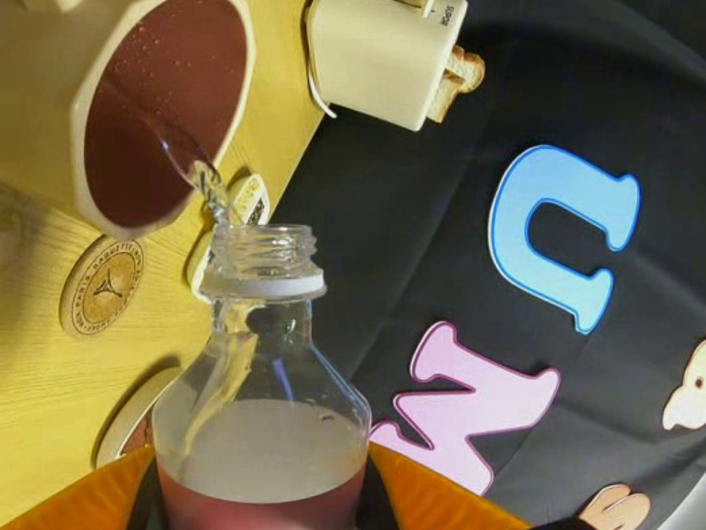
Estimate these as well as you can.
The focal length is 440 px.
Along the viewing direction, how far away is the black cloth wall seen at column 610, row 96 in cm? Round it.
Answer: 77
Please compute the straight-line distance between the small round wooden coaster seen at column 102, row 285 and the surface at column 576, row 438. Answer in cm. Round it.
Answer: 86
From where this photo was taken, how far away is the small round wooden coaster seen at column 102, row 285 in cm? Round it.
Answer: 26
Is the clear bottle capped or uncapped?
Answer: The clear bottle is uncapped.
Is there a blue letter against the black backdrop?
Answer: Yes, there is.
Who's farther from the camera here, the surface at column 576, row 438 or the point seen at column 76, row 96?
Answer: surface at column 576, row 438
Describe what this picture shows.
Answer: Clear liquid flows between a clear bottle and a pale container with a reddish-brown interior, with a toaster, a round wooden coaster and colourful letters on a black backdrop nearby.
